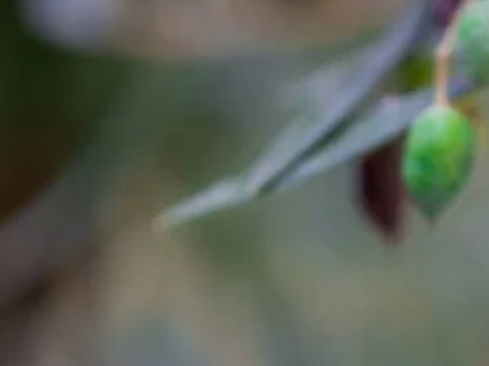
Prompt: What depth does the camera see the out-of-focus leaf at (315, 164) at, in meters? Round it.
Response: 0.27 m

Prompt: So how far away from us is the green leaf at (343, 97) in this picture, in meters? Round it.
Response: 0.28 m

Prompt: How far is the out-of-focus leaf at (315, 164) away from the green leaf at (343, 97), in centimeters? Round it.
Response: 2 cm

